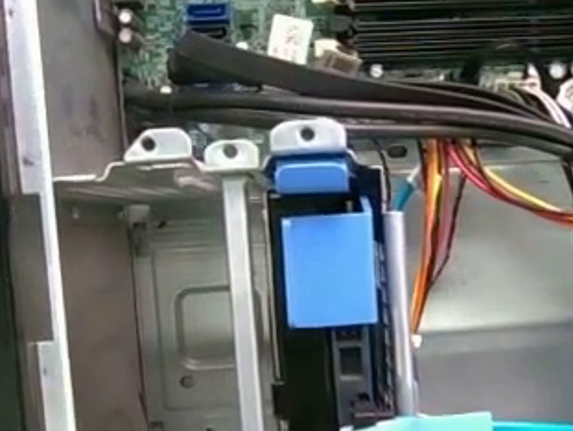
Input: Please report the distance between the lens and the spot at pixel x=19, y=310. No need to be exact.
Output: Roughly 0.16m from the viewpoint.
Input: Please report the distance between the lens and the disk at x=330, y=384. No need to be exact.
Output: Roughly 0.17m from the viewpoint.
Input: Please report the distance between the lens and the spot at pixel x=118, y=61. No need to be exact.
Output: Roughly 0.32m from the viewpoint.
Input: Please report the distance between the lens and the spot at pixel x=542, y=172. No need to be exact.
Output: Roughly 0.32m from the viewpoint.
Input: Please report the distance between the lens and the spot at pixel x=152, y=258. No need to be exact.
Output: Roughly 0.33m from the viewpoint.
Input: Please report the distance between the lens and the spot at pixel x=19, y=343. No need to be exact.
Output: Roughly 0.16m from the viewpoint.
